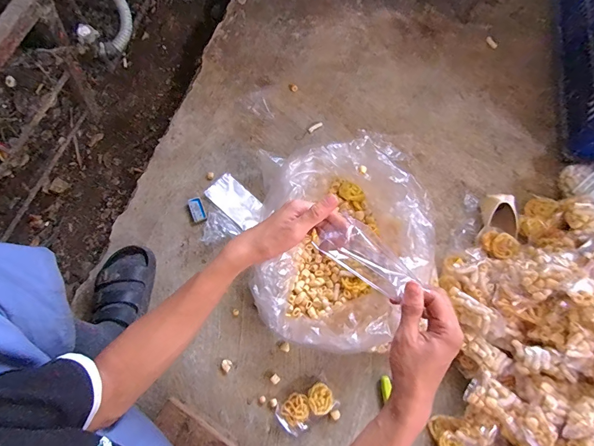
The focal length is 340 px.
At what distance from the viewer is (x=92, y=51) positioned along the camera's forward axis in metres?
0.64

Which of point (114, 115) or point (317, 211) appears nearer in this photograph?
point (317, 211)

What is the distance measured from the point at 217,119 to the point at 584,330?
0.81m

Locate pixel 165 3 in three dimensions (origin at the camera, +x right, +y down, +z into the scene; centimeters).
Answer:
(-40.4, -66.8, 100.9)

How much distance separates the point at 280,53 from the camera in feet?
2.93

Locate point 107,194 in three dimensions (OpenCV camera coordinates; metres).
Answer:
(-0.479, -0.073, 0.819)

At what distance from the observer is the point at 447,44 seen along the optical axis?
0.95m

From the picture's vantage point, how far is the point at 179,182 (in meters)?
0.76

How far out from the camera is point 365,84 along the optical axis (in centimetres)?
88.5

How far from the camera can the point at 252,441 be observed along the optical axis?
0.62 metres

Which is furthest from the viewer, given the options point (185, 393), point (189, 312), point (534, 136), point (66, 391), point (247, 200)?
point (534, 136)

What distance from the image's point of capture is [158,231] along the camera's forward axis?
28.51 inches

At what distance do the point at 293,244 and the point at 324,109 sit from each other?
0.54 metres

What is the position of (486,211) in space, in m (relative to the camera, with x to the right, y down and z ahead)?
(0.387, -0.024, 0.755)

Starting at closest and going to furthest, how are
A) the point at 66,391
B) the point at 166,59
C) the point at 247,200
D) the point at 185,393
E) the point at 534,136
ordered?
the point at 66,391, the point at 185,393, the point at 247,200, the point at 534,136, the point at 166,59

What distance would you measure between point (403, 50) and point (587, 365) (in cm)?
77.0

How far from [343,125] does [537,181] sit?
45.2cm

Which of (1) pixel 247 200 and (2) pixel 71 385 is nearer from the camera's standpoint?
(2) pixel 71 385

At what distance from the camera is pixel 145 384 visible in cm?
39.6

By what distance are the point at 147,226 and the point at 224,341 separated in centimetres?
30.0

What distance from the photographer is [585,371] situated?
608mm

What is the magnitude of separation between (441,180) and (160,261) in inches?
25.54

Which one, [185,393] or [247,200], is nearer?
[185,393]
